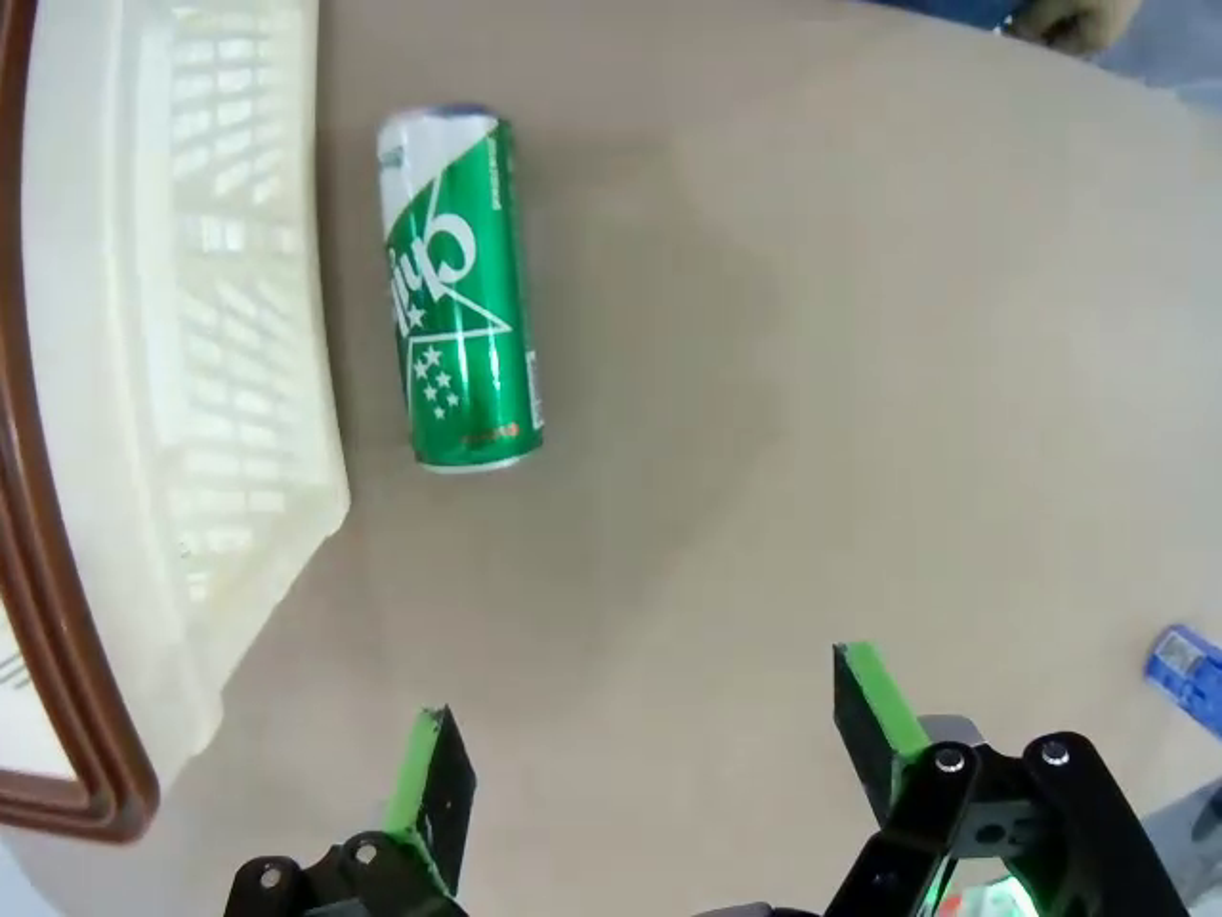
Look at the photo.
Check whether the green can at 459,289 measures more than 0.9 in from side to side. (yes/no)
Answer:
yes
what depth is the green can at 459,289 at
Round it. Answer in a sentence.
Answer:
In this image, the depth of the green can at 459,289 is roughly 9 in.
